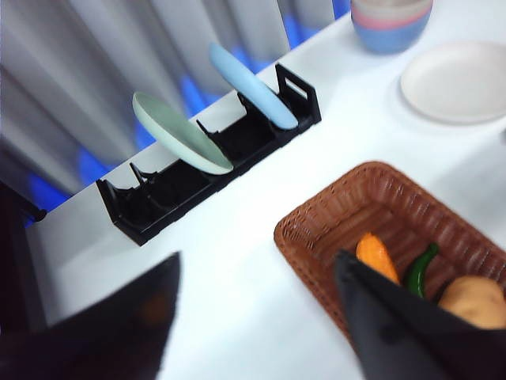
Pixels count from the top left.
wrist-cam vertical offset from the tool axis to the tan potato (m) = down by 0.160
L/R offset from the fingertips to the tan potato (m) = right by 0.219
